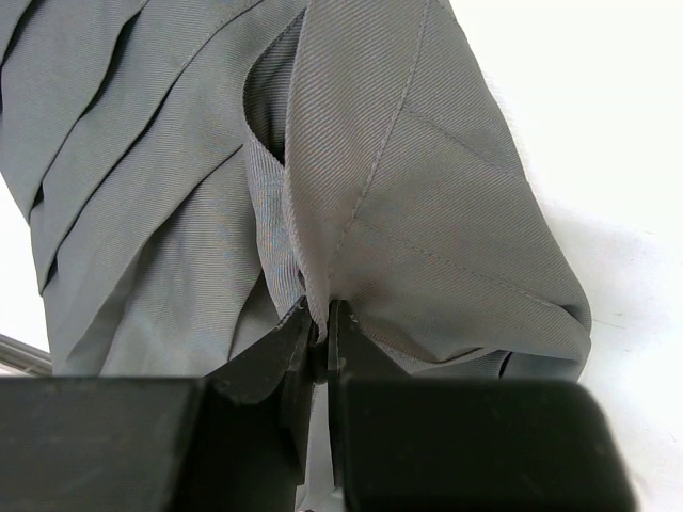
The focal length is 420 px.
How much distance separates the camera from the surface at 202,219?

It's 0.206 m away.

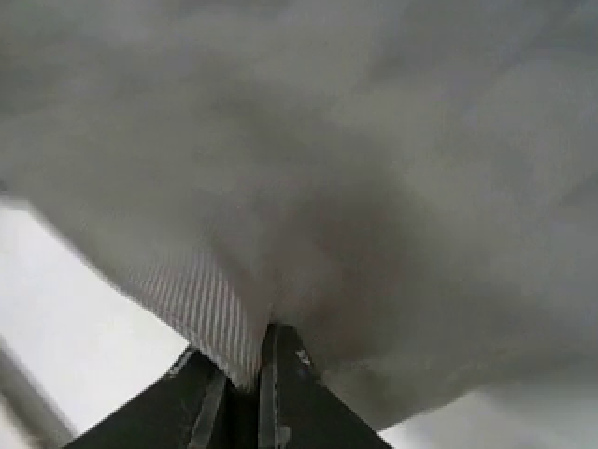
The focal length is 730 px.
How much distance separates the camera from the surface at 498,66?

It's 0.243 m away.

